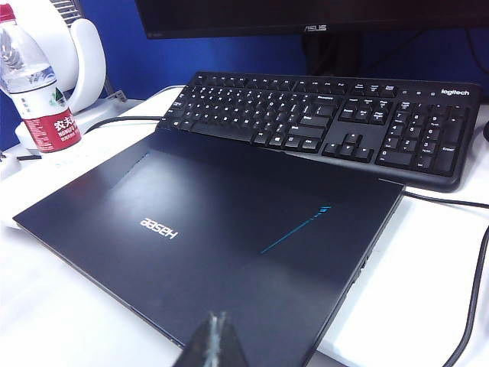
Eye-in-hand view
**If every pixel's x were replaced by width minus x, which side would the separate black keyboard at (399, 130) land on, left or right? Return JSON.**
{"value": "left"}

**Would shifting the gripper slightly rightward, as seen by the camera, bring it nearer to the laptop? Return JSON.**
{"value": "no"}

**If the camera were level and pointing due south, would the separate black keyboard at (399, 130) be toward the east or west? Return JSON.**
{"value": "west"}

